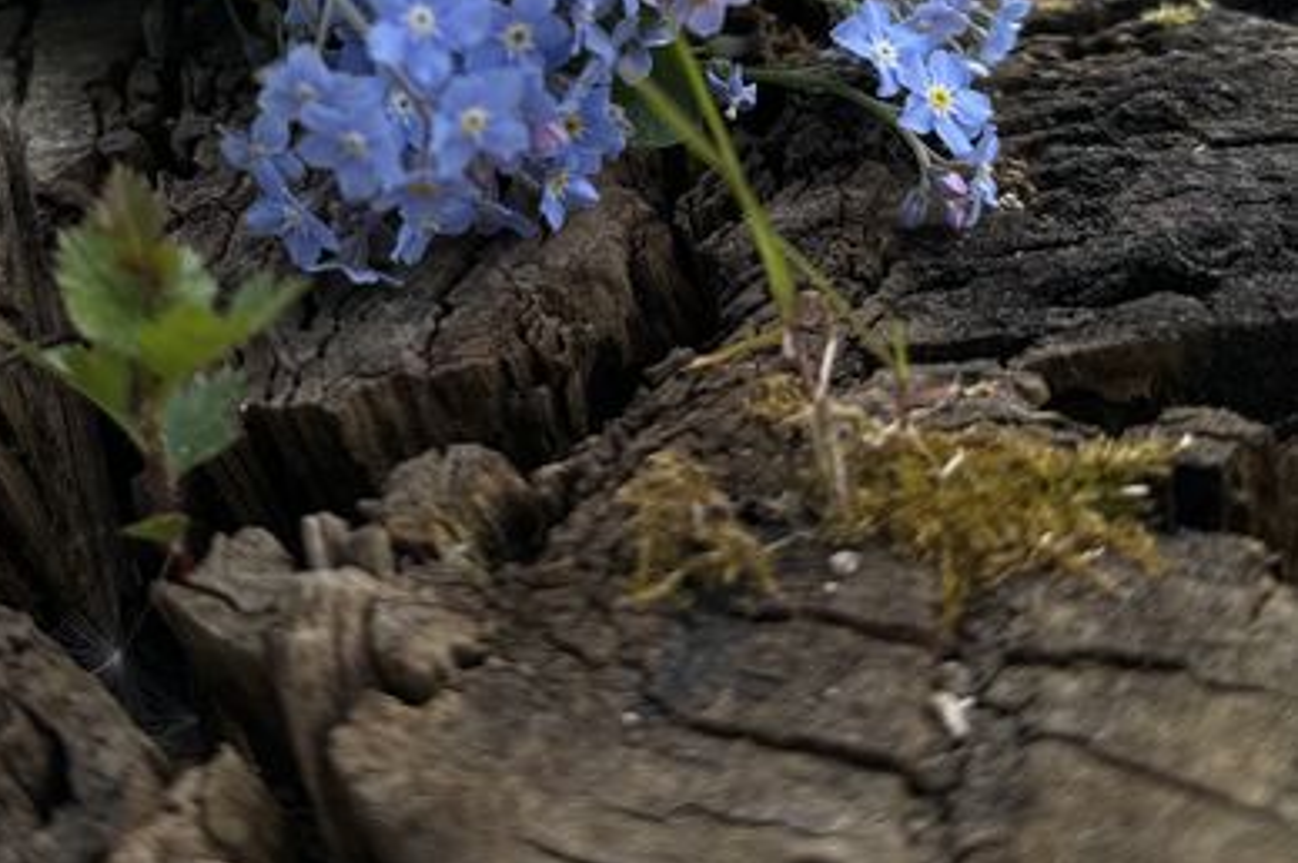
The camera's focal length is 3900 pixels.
Q1. Tell me how far into the scene the spot at (550,322) sits, measured from the camera. Give it in m. Reply in plain English.
A1. Roughly 0.313 metres from the viewpoint.

Q2. Find the depth of the small seedling. Give it in m. Reply in plain English.
A2. Around 0.286 metres.

Q3. For this image, determine the depth of the spot at (1202,332). Give it in m. Reply in plain English.
A3. 0.307 metres.

Q4. I'd like the distance from the camera to the spot at (680,774). Give it in m. Reply in plain English.
A4. 0.277 metres or so.

Q5. I need to know: is the spot at (998,396) over 0.4 metres from the camera? Yes or no?
A5. no

